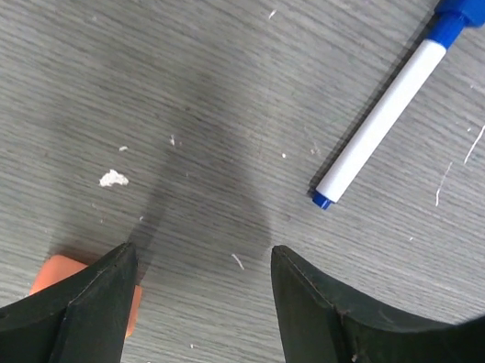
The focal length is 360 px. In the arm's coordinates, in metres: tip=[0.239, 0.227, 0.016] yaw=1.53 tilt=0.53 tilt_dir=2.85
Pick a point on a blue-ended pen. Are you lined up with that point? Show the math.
Blue-ended pen: at (467, 6)
Going straight down, the gripper lands at: (201, 245)
Error right in the image ≈ 0.089 m
Error up in the image ≈ 0.091 m
Image right, in the arm's axes = (cos(yaw), sin(yaw)) = (cos(1.53), sin(1.53)) = (0.041, 0.999)
Image up, in the arm's axes = (-sin(yaw), cos(yaw)) = (-0.999, 0.041)
Move = error right * image right + error up * image up = 0.089 * (0.041, 0.999) + 0.091 * (-0.999, 0.041) = (-0.087, 0.093) m
New position = tip + move = (0.239, 0.227) + (-0.087, 0.093) = (0.152, 0.320) m
Distance to move = sqrt((-0.087)^2 + 0.093^2) = 0.127 m
Lined up (within 0.02 m)? 0.127 >= 0.02, so no
